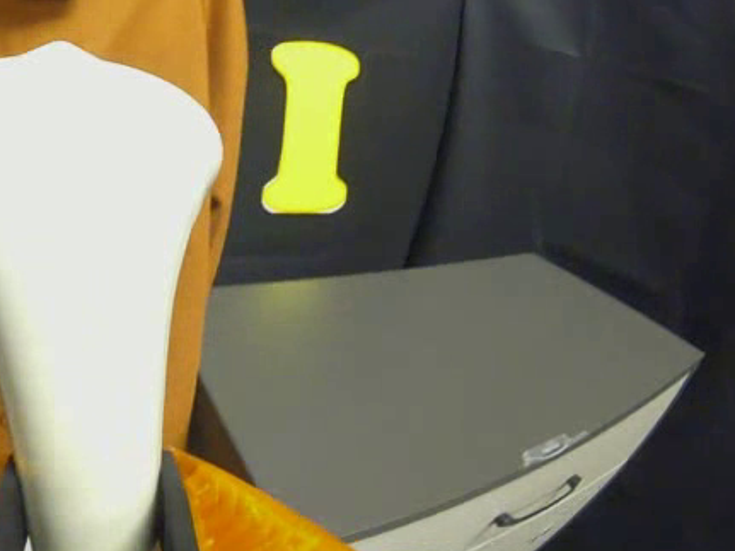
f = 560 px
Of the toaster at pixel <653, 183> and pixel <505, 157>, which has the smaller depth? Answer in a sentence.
I can't find the toaster in this picture.
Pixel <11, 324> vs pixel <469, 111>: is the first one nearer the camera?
yep
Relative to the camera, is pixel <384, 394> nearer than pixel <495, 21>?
yep
